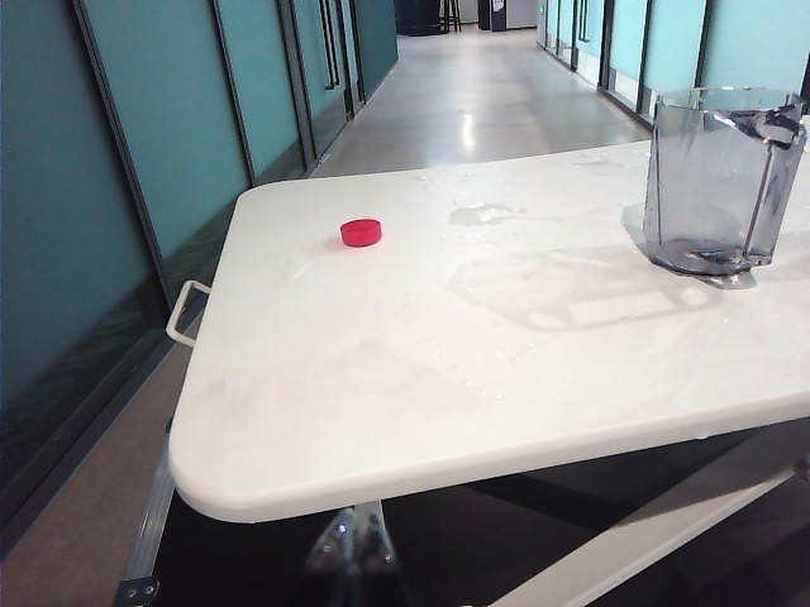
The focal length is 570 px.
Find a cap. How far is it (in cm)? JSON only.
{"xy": [361, 230], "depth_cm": 45.5}
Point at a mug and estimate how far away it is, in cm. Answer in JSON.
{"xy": [722, 177], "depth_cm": 31.9}
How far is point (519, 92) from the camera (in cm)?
511.3
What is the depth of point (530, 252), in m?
0.417
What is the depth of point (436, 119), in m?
4.602
